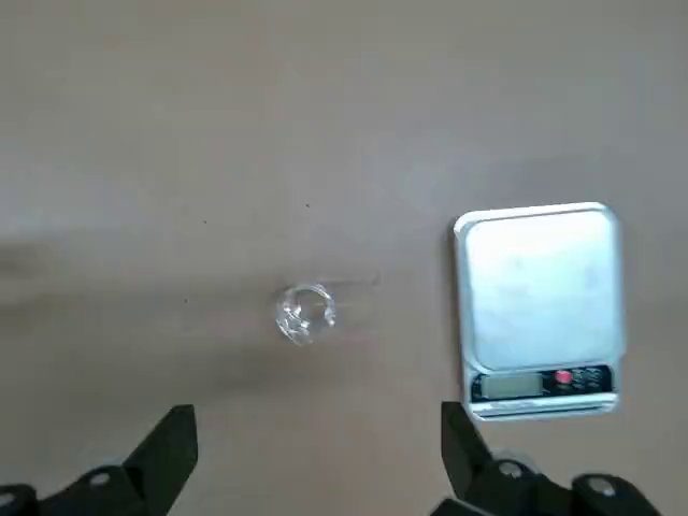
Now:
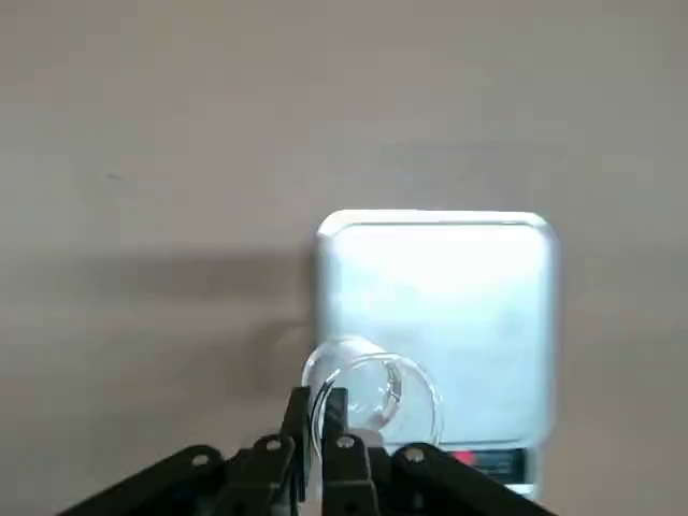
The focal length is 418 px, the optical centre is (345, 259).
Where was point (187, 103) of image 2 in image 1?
[354, 151]
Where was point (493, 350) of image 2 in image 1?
[579, 298]
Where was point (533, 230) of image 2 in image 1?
[600, 214]
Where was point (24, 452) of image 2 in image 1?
[263, 390]
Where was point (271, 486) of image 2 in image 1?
on the gripper
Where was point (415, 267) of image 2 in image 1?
[520, 246]
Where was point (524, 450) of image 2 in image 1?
[609, 366]
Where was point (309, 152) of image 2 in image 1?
[437, 175]
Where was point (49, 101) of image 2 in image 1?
[266, 160]
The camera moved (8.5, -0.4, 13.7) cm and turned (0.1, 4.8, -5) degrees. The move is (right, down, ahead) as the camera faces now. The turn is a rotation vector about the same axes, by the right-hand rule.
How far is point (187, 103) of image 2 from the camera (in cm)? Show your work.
In image 1: (354, 151)
Lens distortion: small
Without the rotation = (354, 151) rotated by (-0.1, -4.8, 5) degrees = (328, 151)
Disparity in x = 328 - 187 = 141 px
Pixels from centre = 328 - 345 = -17 px
Depth = (focal length * move right - pixels from centre * move ahead) / disparity = (418 * 8.5 - (-17) * 13.7) / 141 = (3553 - (-232.9)) / 141 = 3785.9 / 141 = 26.9 cm
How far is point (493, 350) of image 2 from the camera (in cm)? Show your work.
In image 1: (579, 298)
Lens distortion: small
Without the rotation = (579, 298) rotated by (-0.1, -4.8, 5) degrees = (531, 315)
Disparity in x = 531 - 493 = 38 px
Pixels from centre = 531 - 345 = 186 px
Depth = (focal length * move right - pixels from centre * move ahead) / disparity = (418 * 8.5 - 186 * 13.7) / 38 = (3553 - 2548.2) / 38 = 1004.8 / 38 = 26.4 cm
